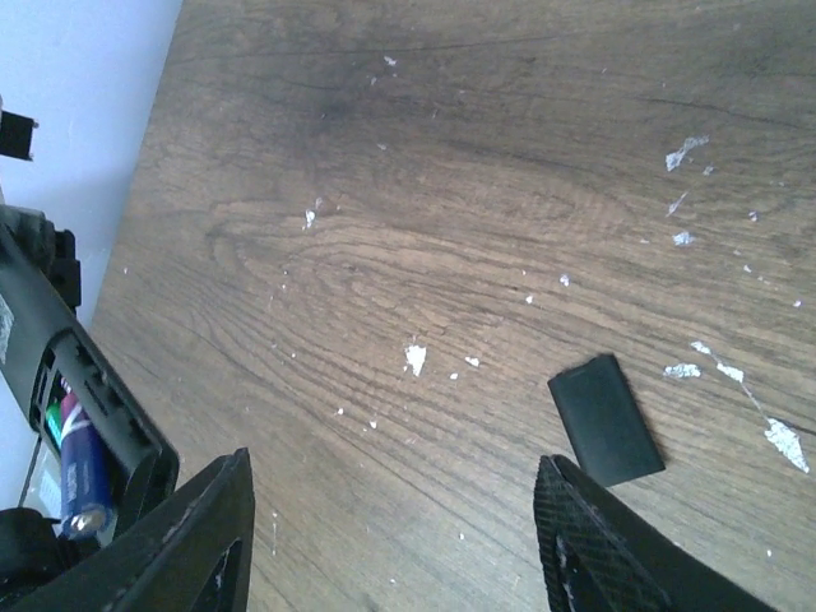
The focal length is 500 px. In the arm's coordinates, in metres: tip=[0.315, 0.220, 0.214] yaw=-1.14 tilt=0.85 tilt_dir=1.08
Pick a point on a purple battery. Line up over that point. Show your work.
Purple battery: at (86, 487)
Going straight down, the gripper lands at: (630, 439)
Error right in the image ~ -0.073 m
Error up in the image ~ -0.004 m
Image right, in the arm's axes = (cos(yaw), sin(yaw)) = (cos(-1.14), sin(-1.14)) = (0.418, -0.909)
Image up, in the arm's axes = (-sin(yaw), cos(yaw)) = (0.909, 0.418)
Move = error right * image right + error up * image up = -0.073 * (0.418, -0.909) + (-0.004) * (0.909, 0.418) = (-0.034, 0.065) m
Target = tip + move = (0.315, 0.220) + (-0.034, 0.065) = (0.281, 0.285) m
Distance to move = sqrt((-0.034)**2 + 0.065**2) = 0.073 m
Lined up before the move (within 0.02 m)? 0.073 >= 0.02, so no
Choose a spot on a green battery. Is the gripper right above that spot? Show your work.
Green battery: at (52, 415)
Going straight down, the gripper lands at: (630, 439)
Error right in the image ~ -0.113 m
Error up in the image ~ 0.012 m
Image right, in the arm's axes = (cos(yaw), sin(yaw)) = (cos(-1.14), sin(-1.14)) = (0.418, -0.909)
Image up, in the arm's axes = (-sin(yaw), cos(yaw)) = (0.909, 0.418)
Move = error right * image right + error up * image up = -0.113 * (0.418, -0.909) + 0.012 * (0.909, 0.418) = (-0.036, 0.108) m
Target = tip + move = (0.315, 0.220) + (-0.036, 0.108) = (0.279, 0.328) m
Distance to move = sqrt((-0.036)**2 + 0.108**2) = 0.114 m
Lined up (within 0.02 m)? 0.114 >= 0.02, so no
